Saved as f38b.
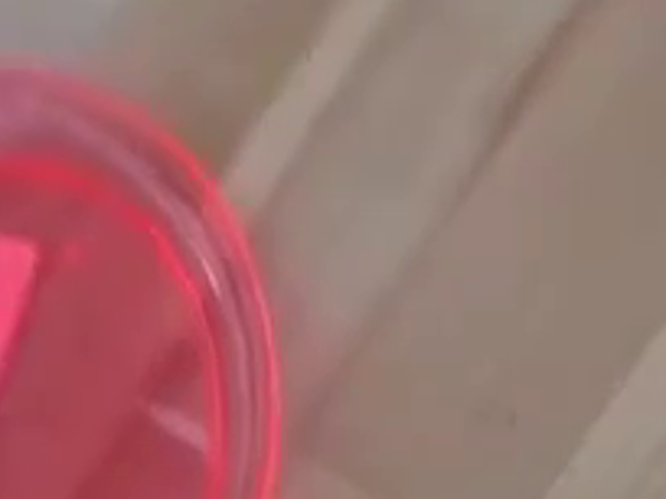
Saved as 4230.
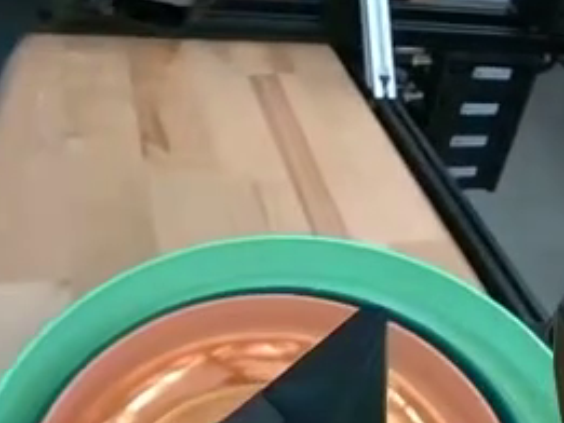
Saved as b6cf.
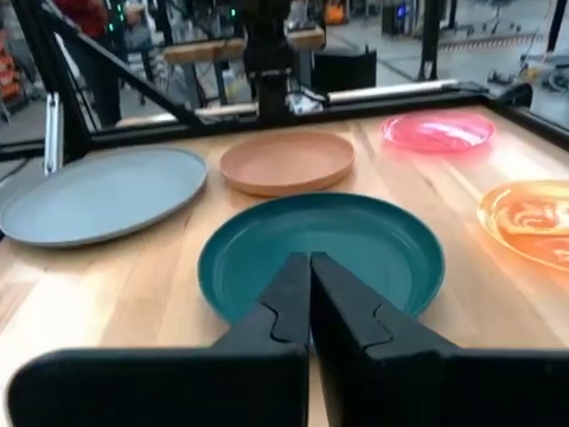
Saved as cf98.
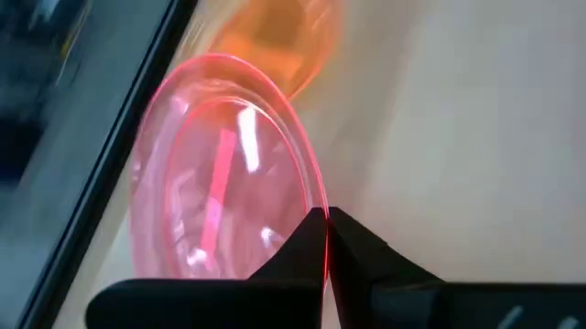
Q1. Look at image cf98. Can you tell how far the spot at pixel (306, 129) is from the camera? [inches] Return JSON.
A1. {"estimate_in": 8.6}

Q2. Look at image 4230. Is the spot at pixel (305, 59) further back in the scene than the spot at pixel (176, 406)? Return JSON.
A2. {"estimate": true}

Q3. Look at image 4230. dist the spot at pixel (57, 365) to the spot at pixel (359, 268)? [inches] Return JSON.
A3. {"estimate_in": 5.8}

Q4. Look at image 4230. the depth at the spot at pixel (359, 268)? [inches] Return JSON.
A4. {"estimate_in": 14.3}

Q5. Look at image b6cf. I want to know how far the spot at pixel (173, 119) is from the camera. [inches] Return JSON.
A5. {"estimate_in": 28.7}

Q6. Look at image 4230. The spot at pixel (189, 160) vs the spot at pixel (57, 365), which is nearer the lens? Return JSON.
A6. {"estimate": "spot at pixel (57, 365)"}

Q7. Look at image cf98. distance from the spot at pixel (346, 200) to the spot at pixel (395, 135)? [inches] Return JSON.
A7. {"estimate_in": 2.0}

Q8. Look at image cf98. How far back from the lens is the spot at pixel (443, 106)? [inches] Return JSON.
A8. {"estimate_in": 7.2}

